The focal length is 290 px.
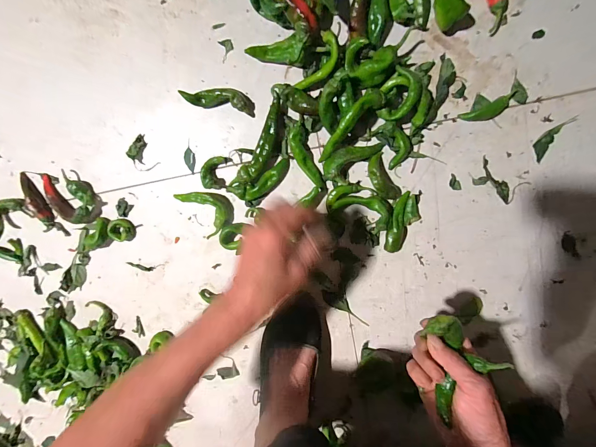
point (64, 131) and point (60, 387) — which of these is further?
point (60, 387)

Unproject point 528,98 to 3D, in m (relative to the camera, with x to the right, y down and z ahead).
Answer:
(0.312, -0.169, 0.386)

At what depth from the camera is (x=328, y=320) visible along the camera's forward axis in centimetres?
44.8

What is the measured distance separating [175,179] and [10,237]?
311mm

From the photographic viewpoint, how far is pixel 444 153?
39.9cm

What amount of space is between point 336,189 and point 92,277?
430 millimetres

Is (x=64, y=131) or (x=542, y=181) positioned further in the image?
(x=64, y=131)

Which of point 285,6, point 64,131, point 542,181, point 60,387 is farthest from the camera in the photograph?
point 60,387

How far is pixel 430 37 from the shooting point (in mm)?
384

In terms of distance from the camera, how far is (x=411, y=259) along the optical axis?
0.42 metres

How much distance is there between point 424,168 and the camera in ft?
1.32

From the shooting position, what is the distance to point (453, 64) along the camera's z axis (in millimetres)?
383

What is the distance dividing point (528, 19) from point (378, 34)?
0.643 feet

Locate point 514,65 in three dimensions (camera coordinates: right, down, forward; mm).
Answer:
(288, -210, 380)

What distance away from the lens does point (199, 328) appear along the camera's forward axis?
10.45 inches

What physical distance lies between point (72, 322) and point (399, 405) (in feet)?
1.86

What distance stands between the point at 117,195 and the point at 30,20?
28.2cm

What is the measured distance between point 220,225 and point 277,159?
129 mm

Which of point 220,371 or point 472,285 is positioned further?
point 220,371

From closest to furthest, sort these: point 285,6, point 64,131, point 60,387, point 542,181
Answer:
point 285,6 → point 542,181 → point 64,131 → point 60,387

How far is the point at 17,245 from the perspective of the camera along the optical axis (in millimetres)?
480

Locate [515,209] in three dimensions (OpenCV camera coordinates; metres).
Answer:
(0.305, -0.020, 0.400)

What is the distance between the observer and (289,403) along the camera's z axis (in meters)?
0.40
